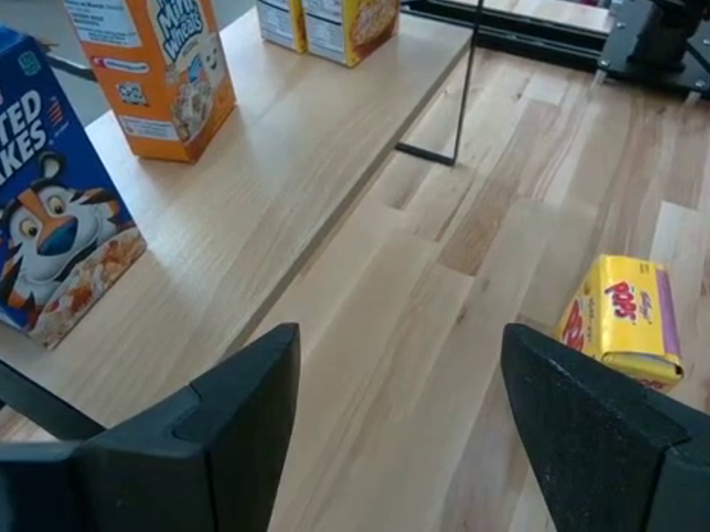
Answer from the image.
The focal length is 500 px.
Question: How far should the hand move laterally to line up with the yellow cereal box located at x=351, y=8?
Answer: 0.020 m left

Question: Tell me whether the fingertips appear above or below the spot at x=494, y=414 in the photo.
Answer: Above

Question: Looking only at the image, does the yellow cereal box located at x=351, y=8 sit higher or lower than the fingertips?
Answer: Higher

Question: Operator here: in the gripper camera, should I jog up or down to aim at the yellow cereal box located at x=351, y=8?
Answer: Up

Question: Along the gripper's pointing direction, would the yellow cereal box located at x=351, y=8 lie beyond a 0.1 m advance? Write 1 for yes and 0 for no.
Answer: 1

